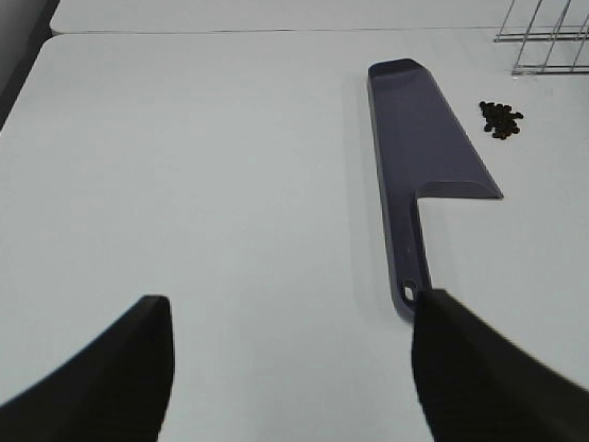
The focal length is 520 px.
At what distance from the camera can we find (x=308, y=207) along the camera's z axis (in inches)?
17.63

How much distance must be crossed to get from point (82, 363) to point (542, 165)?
47.7 cm

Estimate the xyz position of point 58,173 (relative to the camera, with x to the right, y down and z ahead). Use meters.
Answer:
(-0.211, -0.043, 0.469)

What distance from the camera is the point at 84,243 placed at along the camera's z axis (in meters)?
0.421

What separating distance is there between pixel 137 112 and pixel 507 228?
36.3cm

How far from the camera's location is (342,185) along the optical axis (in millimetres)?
464

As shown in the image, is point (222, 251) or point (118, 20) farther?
point (118, 20)

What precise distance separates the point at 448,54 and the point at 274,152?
0.250m

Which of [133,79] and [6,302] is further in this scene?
[133,79]

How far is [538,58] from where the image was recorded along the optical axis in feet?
1.910

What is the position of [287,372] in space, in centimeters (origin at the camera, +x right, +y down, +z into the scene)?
(-0.5, 10.0, 35.6)

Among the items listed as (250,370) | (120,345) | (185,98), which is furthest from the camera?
(185,98)

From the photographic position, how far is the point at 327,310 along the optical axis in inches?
15.19

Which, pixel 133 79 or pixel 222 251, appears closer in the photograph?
pixel 222 251

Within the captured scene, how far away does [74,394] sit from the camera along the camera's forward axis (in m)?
0.078

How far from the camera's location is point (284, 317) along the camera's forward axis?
15.03 inches

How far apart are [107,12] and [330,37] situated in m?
0.279

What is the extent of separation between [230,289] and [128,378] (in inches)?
12.03

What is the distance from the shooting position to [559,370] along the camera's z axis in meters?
0.360

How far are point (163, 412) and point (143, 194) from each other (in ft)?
1.178

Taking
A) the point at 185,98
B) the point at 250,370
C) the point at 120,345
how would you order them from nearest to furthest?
the point at 120,345 < the point at 250,370 < the point at 185,98

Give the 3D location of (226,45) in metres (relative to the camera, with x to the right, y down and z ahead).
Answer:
(-0.079, -0.203, 0.596)

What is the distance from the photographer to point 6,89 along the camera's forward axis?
644mm
